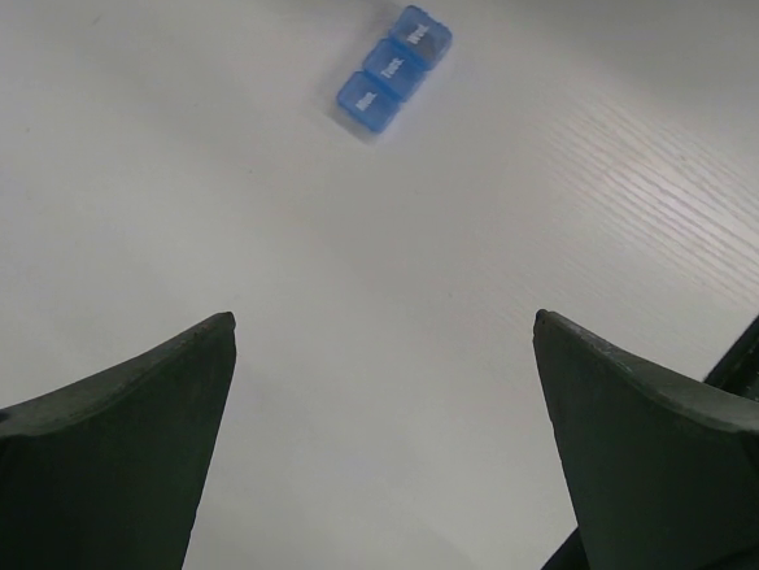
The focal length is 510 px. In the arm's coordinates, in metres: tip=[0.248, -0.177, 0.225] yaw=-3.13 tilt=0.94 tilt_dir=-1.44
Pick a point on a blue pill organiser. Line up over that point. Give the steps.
Blue pill organiser: pixel (396, 66)
Going straight down, the gripper lands at: (437, 302)
Gap right in the picture ~ -0.024 m
Gap up in the picture ~ 0.160 m
Picture right, in the arm's axes = (cos(yaw), sin(yaw)) = (cos(-3.13), sin(-3.13)) = (-1.000, -0.012)
Picture up, in the arm's axes = (-sin(yaw), cos(yaw)) = (0.012, -1.000)
Move = gap right * picture right + gap up * picture up = -0.024 * (-1.000, -0.012) + 0.160 * (0.012, -1.000) = (0.026, -0.160) m
Goal = tip + move = (0.248, -0.177) + (0.026, -0.160) = (0.274, -0.337) m
Distance to move = sqrt(0.026**2 + (-0.160)**2) = 0.162 m
Already lined up (within 0.02 m)? 0.162 >= 0.02, so no
